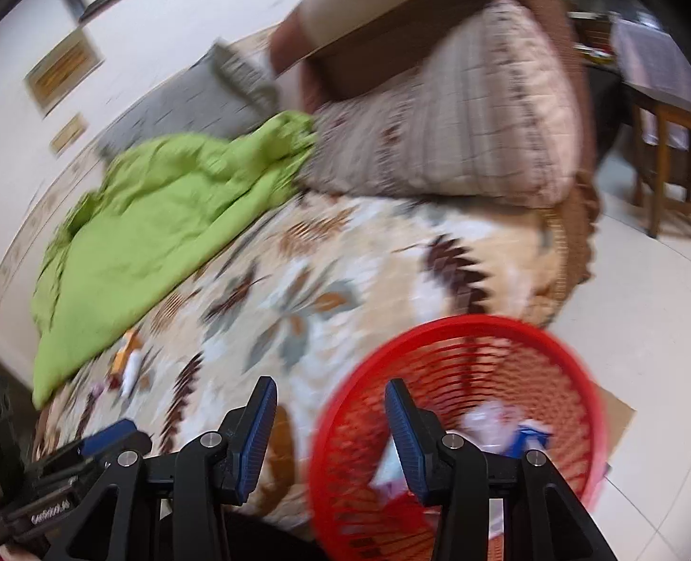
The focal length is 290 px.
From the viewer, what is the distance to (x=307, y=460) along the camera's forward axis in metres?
0.226

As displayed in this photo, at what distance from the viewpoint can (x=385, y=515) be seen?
7.24 inches

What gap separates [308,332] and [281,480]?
160mm

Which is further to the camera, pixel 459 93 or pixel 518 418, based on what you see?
pixel 459 93

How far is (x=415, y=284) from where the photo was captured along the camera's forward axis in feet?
0.975

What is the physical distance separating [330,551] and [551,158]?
15.79 inches

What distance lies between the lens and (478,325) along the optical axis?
210mm

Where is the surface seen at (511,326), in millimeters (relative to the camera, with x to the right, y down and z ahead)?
(124, 32, 190)

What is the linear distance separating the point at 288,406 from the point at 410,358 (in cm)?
12.5

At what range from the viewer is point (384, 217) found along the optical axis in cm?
41.6

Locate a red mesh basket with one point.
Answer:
(467, 370)

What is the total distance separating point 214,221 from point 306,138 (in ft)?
1.060

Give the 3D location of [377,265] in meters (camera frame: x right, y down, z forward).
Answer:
(0.037, -0.018, 0.338)

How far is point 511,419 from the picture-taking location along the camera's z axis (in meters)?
0.202

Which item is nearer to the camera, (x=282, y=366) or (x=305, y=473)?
(x=305, y=473)

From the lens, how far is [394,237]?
36.2 cm

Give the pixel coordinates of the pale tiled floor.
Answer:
(643, 323)

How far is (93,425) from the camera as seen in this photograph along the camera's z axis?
0.366 metres

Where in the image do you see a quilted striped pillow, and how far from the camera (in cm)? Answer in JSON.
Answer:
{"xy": [468, 124], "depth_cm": 29.1}

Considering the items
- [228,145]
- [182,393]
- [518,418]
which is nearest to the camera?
[518,418]
